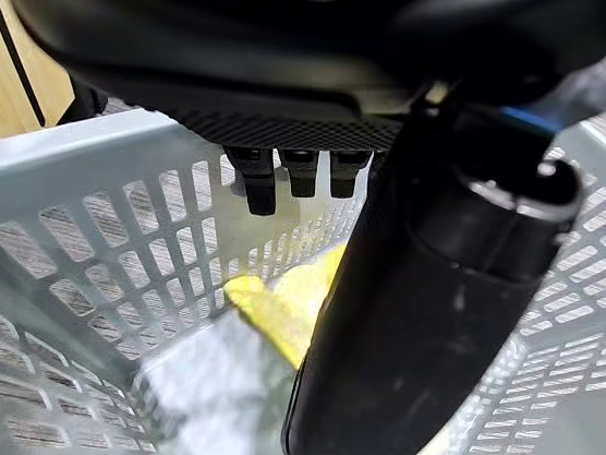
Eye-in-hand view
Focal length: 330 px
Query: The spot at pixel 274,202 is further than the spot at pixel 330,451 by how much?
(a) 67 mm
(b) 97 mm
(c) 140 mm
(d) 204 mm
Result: (b) 97 mm
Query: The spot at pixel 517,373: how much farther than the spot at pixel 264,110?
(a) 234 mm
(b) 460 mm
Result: (a) 234 mm
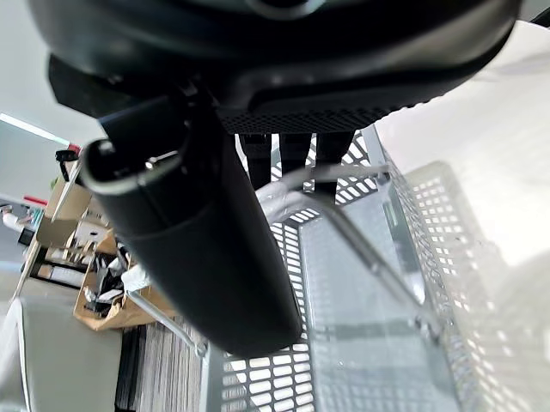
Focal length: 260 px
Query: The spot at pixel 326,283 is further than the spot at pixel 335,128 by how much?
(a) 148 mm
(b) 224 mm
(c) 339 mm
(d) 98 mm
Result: (c) 339 mm
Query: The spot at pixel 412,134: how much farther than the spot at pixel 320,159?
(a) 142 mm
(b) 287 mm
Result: (b) 287 mm
